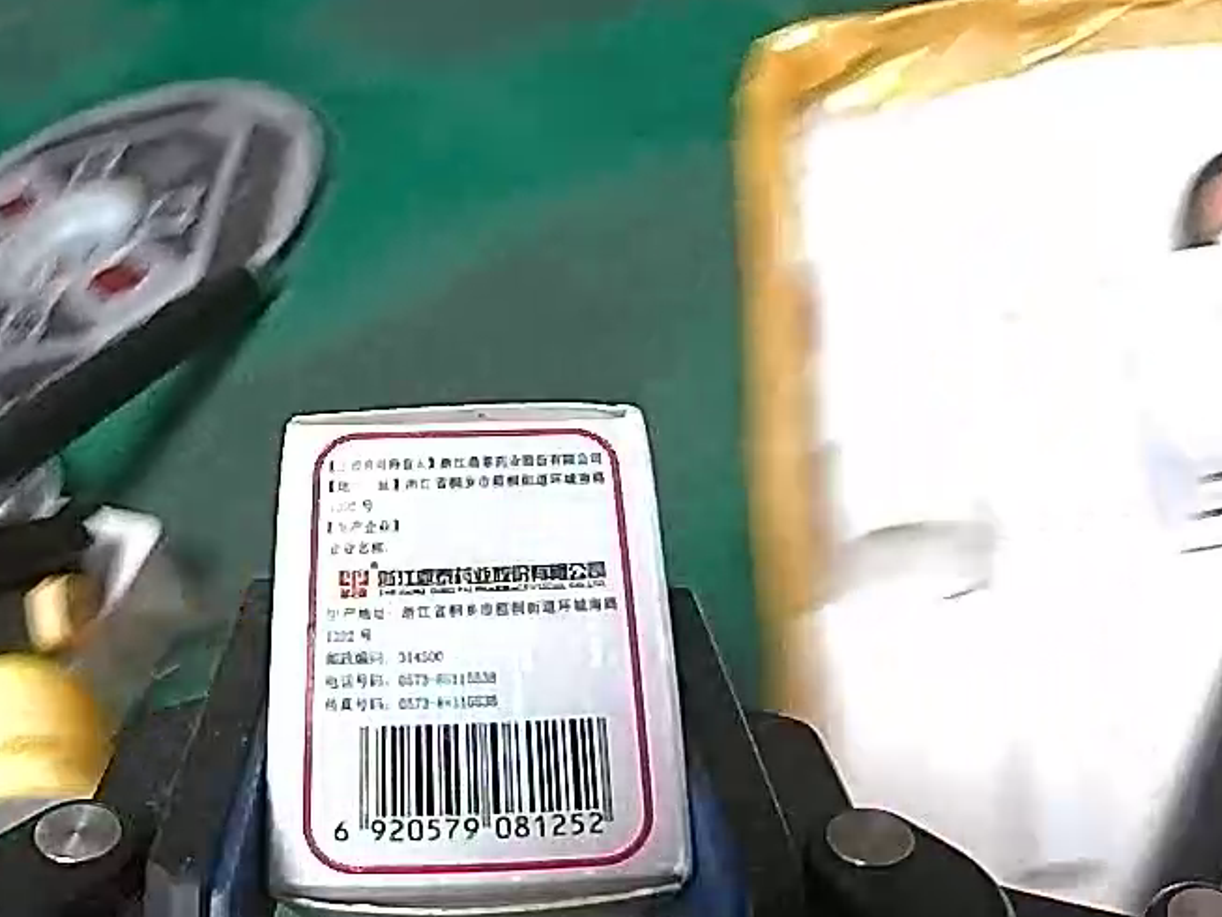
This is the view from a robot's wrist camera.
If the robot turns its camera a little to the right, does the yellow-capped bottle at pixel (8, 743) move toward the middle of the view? No
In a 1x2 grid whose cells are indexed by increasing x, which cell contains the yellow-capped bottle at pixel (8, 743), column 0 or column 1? Column 0
